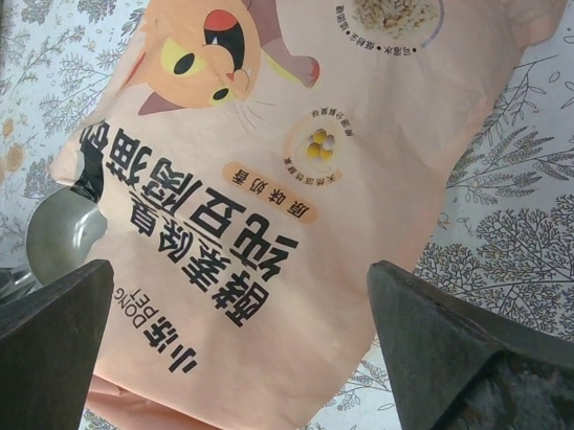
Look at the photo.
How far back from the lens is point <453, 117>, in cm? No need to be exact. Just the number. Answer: 23
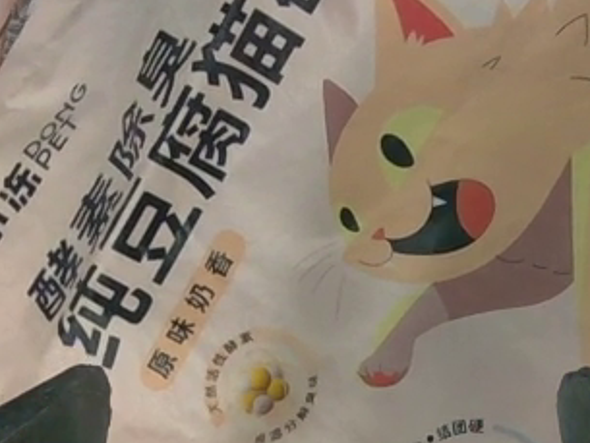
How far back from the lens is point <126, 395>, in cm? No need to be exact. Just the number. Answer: 27
